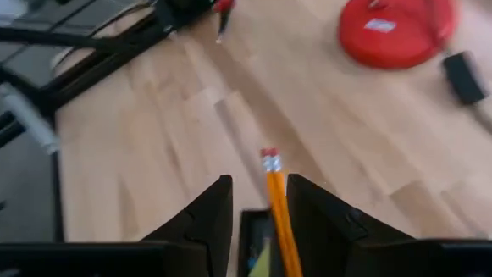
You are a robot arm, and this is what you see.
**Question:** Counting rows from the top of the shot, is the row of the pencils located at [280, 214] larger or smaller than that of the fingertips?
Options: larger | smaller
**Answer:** larger

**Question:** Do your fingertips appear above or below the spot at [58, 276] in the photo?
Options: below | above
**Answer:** above

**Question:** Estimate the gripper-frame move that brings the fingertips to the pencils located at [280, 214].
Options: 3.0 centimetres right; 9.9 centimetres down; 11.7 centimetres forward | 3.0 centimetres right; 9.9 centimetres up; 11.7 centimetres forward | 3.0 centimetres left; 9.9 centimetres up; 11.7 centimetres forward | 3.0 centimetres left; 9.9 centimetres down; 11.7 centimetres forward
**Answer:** 3.0 centimetres right; 9.9 centimetres down; 11.7 centimetres forward

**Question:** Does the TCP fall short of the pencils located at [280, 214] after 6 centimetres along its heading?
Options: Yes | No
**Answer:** Yes

